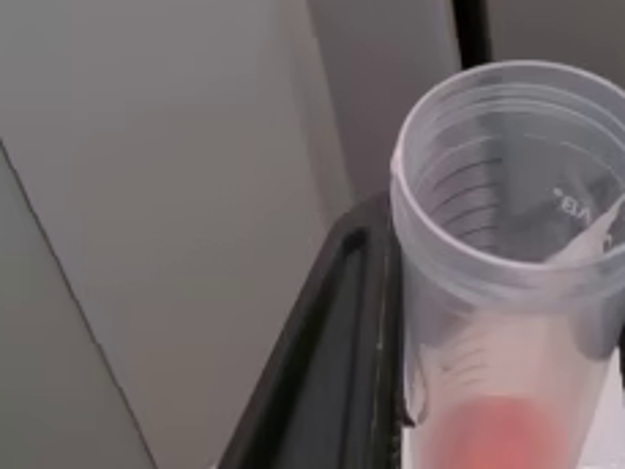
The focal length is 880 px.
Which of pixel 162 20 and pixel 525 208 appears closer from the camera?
pixel 525 208

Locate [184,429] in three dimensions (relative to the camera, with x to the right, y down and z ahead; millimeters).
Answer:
(-183, 287, 1315)

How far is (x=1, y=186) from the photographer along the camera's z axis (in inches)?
44.77

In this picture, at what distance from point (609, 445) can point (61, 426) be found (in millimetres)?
981

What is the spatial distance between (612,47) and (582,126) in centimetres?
174.3

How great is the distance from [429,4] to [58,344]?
67.5cm

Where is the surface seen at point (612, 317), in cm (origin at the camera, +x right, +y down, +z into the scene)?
(3.7, 1.0, 10.4)

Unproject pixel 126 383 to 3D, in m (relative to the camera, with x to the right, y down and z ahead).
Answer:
(-0.261, 0.214, 1.299)

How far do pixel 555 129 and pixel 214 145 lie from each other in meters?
0.92

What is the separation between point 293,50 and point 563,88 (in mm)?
857

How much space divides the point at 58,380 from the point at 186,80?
0.51m

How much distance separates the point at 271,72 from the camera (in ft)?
3.12

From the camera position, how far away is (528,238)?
0.13 metres

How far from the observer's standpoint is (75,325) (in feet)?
4.09

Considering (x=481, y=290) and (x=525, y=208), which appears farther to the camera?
(x=525, y=208)

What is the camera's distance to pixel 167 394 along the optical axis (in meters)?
1.28

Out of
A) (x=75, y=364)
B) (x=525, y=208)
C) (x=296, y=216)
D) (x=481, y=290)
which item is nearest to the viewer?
(x=481, y=290)

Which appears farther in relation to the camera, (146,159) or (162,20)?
(146,159)

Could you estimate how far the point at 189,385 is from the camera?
4.121 feet

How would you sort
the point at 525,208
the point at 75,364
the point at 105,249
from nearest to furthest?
1. the point at 525,208
2. the point at 105,249
3. the point at 75,364

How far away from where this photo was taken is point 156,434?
1346 mm

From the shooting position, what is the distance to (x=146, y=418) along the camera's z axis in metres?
1.33

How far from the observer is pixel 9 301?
46.86 inches
